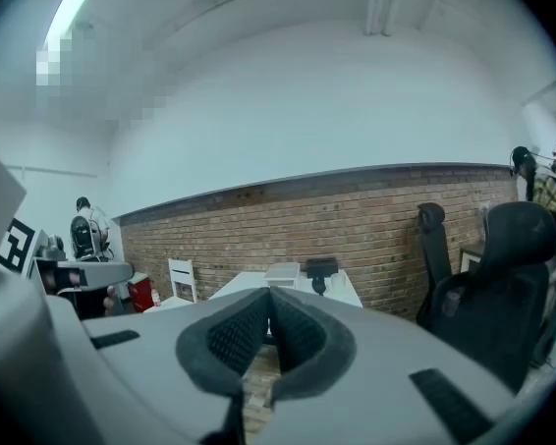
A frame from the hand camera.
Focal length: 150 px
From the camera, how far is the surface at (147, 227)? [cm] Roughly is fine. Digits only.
143

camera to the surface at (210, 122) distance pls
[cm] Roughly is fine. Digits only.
98

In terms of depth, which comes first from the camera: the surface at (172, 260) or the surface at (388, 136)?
surface at (388, 136)

